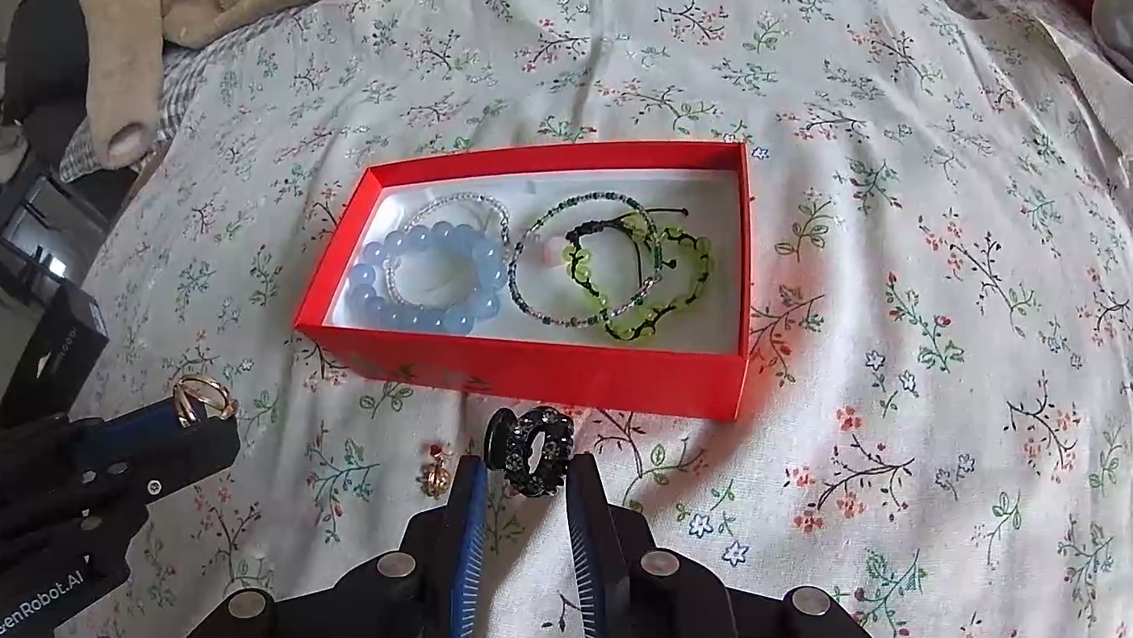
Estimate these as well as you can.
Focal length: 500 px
is the dark jewelry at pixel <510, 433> narrow enough for a gripper opening of 5 cm? Write 1 for yes and 0 for no. 1
Along the camera's axes, how far is it from the dark jewelry at pixel <510, 433> to the red box at pixel <577, 375> in each of left/right, up/down and forward/back? In centimeters, please. 2.1 cm right, 1.3 cm up, 4.1 cm forward.
